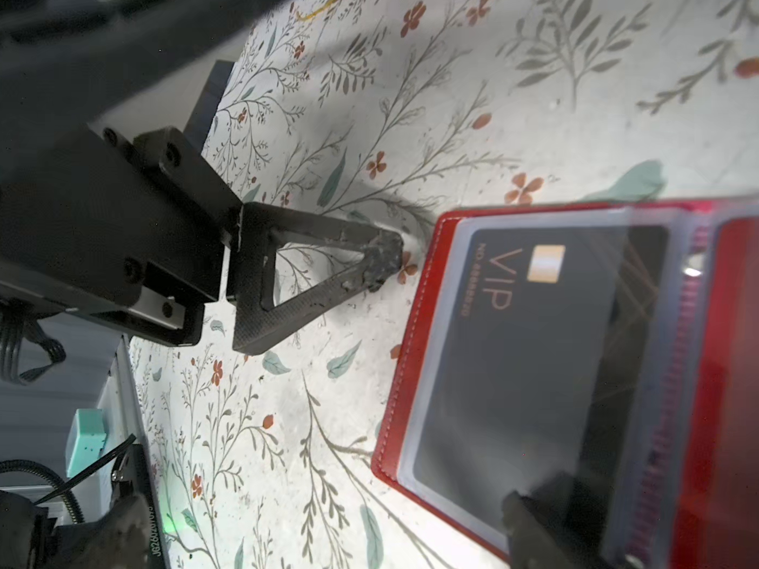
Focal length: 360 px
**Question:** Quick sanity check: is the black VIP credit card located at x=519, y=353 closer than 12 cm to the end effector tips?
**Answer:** Yes.

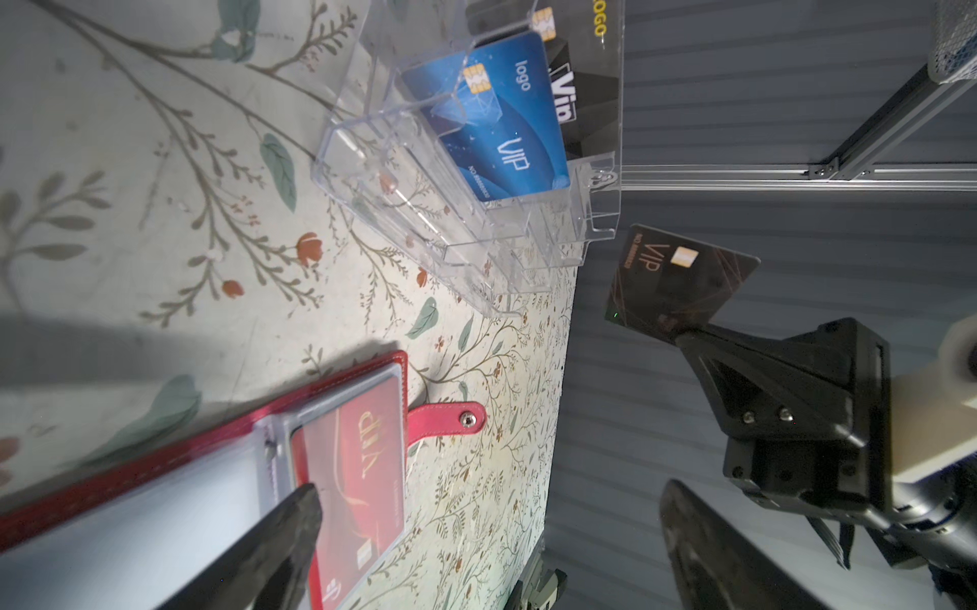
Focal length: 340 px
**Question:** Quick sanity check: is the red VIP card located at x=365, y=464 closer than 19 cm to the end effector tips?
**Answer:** Yes.

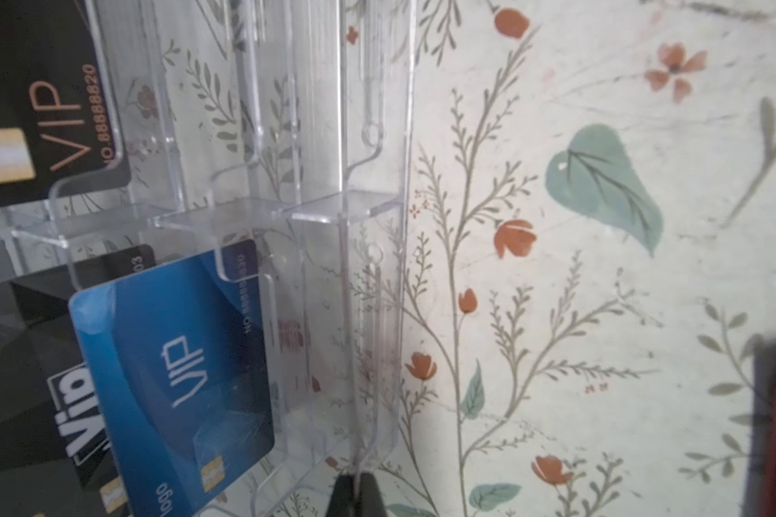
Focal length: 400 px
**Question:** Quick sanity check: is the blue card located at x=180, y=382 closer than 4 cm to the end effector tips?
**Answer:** No.

